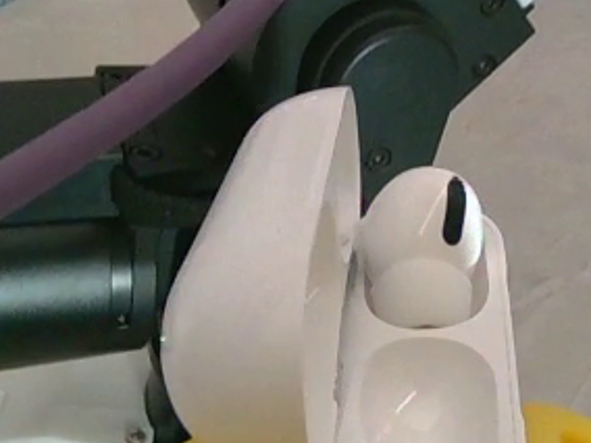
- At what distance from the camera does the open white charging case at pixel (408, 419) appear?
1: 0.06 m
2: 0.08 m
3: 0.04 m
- 2
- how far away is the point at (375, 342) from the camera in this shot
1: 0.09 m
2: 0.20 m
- 1
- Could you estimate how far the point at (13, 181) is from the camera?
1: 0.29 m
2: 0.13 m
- 2
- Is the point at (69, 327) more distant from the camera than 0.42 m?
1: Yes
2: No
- 2
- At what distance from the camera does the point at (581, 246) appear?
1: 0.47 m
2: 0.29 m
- 1
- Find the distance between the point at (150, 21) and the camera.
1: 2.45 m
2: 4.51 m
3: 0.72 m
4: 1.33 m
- 3
